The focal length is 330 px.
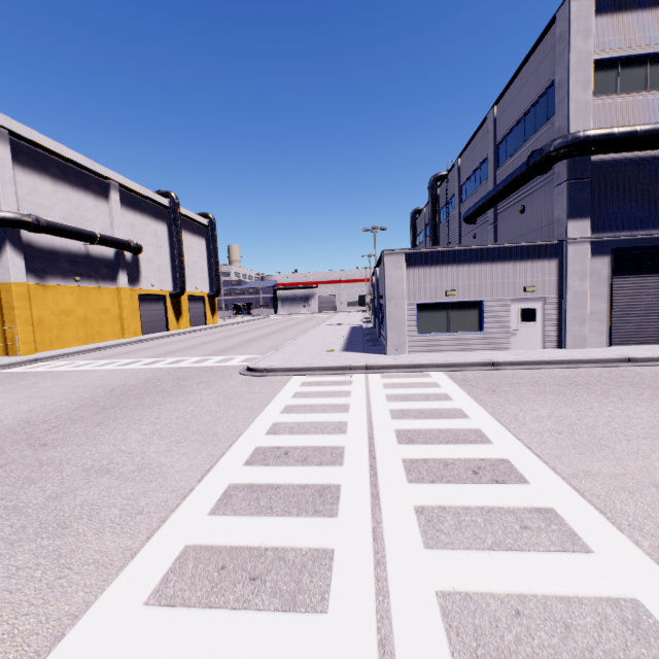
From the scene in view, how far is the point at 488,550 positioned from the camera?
3816 mm

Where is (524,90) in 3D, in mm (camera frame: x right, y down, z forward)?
(10650, -13067, 17984)

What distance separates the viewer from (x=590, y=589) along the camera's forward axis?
3256 mm

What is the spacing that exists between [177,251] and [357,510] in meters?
41.5

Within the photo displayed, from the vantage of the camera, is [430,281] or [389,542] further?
[430,281]

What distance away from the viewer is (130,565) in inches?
151

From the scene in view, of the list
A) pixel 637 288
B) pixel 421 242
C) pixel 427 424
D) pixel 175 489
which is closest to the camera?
pixel 175 489

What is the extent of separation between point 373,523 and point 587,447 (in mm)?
4643

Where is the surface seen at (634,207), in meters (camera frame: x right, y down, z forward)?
(13.32, -5.32, 14.38)

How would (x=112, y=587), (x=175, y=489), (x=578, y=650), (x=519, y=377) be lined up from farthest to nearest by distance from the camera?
(x=519, y=377)
(x=175, y=489)
(x=112, y=587)
(x=578, y=650)

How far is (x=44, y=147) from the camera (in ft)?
79.7

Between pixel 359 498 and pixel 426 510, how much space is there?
961mm

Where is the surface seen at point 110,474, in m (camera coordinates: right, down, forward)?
(-4.01, 2.65, 6.04)

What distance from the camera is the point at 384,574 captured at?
3.56 meters

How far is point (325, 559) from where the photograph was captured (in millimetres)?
3795

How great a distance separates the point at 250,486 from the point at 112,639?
99.1 inches

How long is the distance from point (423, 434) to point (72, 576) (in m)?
6.03

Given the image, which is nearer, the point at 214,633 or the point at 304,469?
the point at 214,633

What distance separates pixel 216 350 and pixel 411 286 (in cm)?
1382

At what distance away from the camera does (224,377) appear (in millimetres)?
13805

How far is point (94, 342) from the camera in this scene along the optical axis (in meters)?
28.8

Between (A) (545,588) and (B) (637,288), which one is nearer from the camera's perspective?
(A) (545,588)

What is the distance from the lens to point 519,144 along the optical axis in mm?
19031
